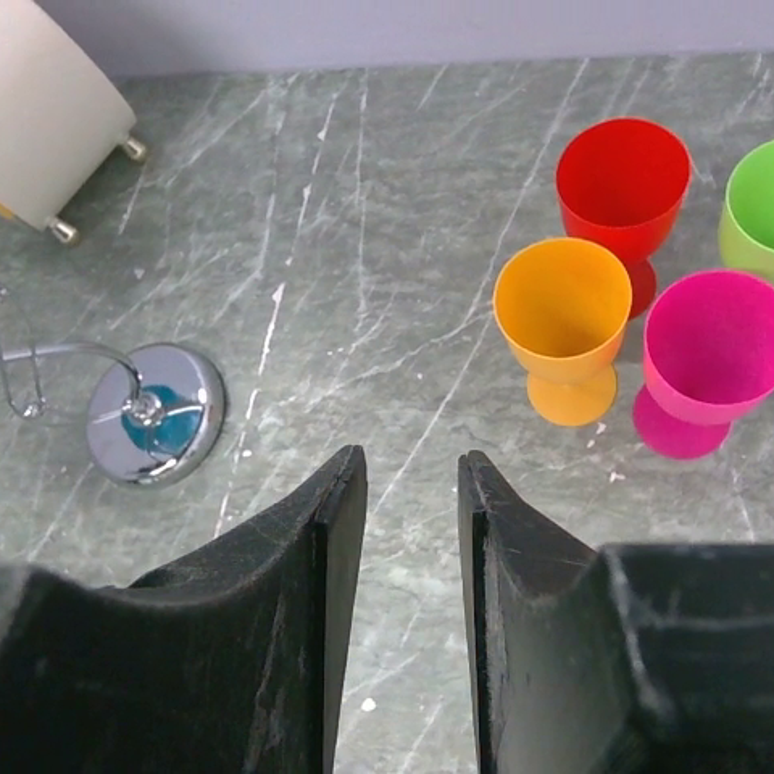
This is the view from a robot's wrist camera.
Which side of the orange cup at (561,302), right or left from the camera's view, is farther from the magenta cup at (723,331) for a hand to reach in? left
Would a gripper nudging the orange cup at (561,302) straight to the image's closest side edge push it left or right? right
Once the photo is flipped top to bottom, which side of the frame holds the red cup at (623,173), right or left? right
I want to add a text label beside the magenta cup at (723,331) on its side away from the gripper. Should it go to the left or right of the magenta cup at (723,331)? right
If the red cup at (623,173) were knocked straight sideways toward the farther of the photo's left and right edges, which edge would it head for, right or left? left
